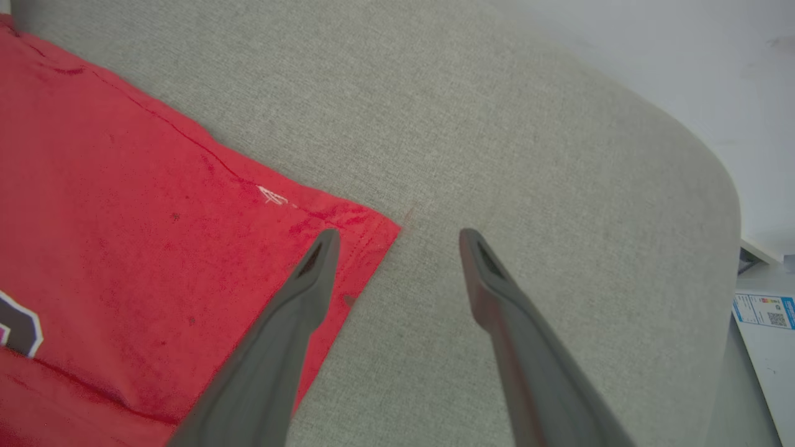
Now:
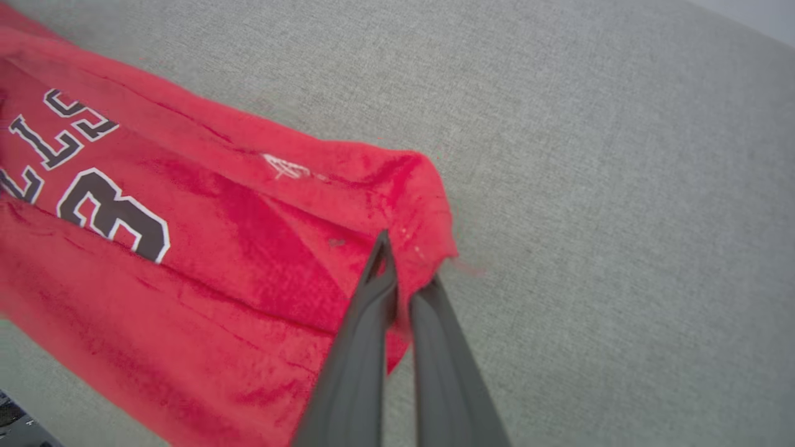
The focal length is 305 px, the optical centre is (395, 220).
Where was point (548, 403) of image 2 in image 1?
out of view
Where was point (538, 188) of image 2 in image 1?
[414, 275]
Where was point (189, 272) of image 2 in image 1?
[64, 366]
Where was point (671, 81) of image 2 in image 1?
[548, 163]
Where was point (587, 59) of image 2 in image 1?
[475, 140]
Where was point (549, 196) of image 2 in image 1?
[424, 282]
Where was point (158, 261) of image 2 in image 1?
[30, 355]
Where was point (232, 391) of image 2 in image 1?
out of view
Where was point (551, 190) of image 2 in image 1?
[426, 276]
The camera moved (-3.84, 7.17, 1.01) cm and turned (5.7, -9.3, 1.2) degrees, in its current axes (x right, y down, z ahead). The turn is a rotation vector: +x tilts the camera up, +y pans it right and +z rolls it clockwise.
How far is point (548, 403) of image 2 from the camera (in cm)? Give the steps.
Same point in image 1: out of view, so can't triangulate
Depth by eye ≈ 14.9 cm
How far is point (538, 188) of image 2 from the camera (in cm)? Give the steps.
Same point in image 1: (414, 275)
Lens distortion: small
Corrected for the turn = (414, 275) rotated by (-5.7, 9.3, -1.2) degrees = (467, 308)
Disparity in y = 308 − 188 = 120 px
Pixels from centre = 308 − 220 = 88 px
Depth = (focal length × move down − pixels from centre × move ahead) ÷ disparity = (305 × 7.17 − 88 × 1.01) ÷ 120 = (2186.85 − 88.88) ÷ 120 = 2097.97 ÷ 120 = 17.5 cm
